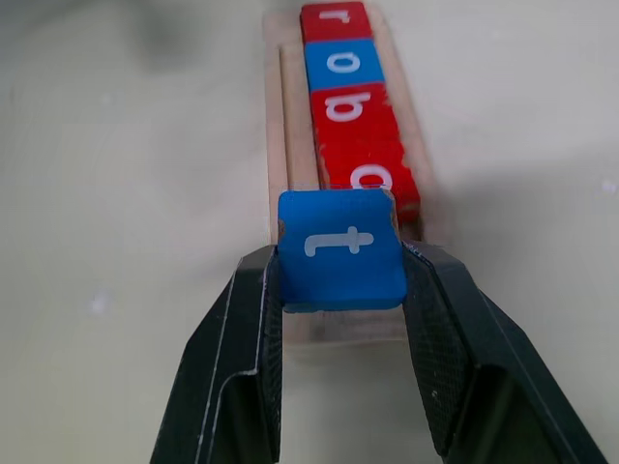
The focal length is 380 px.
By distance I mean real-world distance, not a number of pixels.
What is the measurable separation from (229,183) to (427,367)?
0.329 feet

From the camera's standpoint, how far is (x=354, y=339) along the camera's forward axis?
4.42 inches

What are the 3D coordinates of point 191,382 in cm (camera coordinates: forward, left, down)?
(5.9, 1.8, 2.3)

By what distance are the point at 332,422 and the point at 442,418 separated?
3.5cm

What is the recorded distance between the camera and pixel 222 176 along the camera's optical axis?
148 mm

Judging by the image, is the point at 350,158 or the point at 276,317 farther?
the point at 350,158

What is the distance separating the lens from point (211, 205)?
5.61 inches

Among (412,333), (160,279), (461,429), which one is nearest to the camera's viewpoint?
(461,429)

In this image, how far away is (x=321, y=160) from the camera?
14.3cm

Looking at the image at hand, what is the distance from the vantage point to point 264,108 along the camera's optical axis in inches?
6.41

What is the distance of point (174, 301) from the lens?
125mm

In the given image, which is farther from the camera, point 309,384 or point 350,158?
point 350,158

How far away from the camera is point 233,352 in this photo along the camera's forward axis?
0.062m

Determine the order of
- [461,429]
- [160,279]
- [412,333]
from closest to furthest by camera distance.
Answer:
[461,429] → [412,333] → [160,279]

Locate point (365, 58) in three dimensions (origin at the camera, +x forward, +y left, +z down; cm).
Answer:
(16.7, -2.7, -7.7)

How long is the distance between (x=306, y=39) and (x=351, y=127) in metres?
0.059

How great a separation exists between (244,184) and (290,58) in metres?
0.072

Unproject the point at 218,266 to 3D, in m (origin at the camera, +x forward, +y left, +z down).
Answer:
(0.131, 0.030, 0.012)

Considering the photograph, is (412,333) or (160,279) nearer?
(412,333)

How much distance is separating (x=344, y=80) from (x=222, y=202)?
7.3cm

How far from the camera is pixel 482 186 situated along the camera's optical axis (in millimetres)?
142

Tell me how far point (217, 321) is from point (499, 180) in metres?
0.122

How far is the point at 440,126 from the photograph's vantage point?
0.514ft
